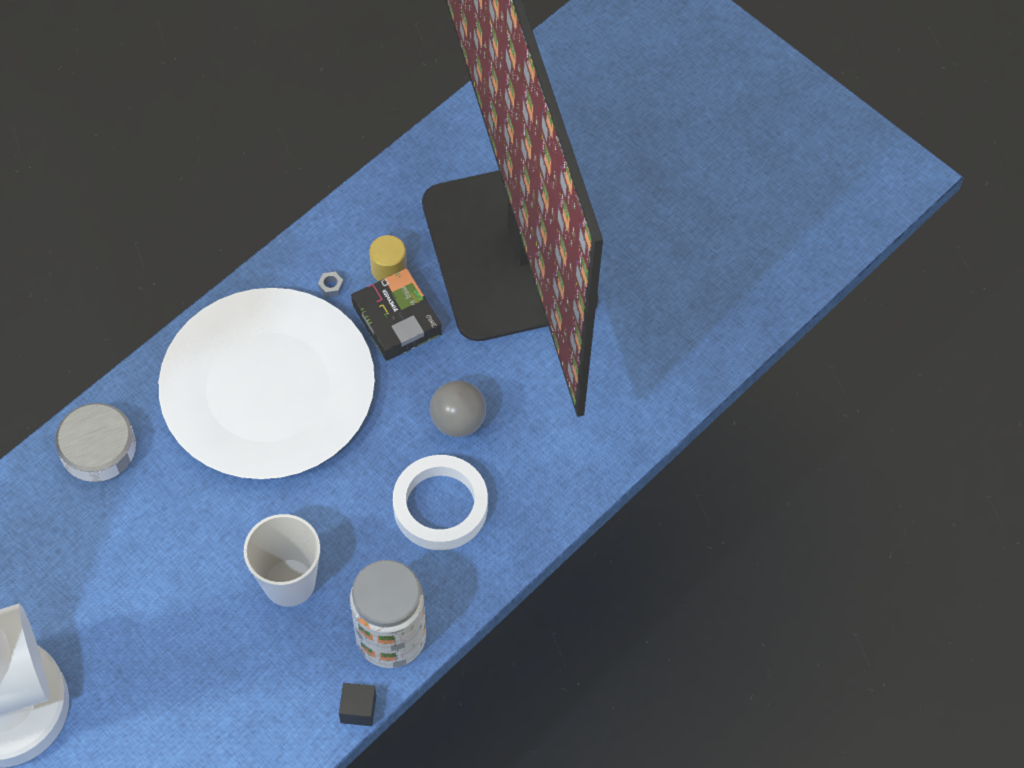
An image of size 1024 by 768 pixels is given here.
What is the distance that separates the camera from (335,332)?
2.271m

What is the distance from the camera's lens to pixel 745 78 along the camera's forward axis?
2461 mm

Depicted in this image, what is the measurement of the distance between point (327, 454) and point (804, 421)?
0.976 m

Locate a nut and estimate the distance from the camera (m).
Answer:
[327,279], 2.310 m

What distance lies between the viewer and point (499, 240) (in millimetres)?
2335

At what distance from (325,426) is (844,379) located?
103.1cm

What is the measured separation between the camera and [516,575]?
2150 mm

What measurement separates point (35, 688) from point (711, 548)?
1177 mm

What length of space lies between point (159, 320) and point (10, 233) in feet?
0.944

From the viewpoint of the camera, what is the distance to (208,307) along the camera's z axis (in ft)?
7.473

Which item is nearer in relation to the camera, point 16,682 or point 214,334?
point 16,682

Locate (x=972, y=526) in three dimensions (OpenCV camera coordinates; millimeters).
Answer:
(669, 207, 2856)

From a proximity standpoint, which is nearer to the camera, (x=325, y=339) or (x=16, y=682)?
(x=16, y=682)

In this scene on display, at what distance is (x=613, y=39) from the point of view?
2486 mm

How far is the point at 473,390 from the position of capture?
2.190 m

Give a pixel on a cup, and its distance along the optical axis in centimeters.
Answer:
(283,558), 214.5 centimeters

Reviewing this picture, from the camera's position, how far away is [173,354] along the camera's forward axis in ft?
7.382

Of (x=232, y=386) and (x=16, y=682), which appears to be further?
(x=232, y=386)

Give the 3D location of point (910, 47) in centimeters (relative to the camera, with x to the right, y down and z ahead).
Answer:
(65.9, -55.6, 325.1)
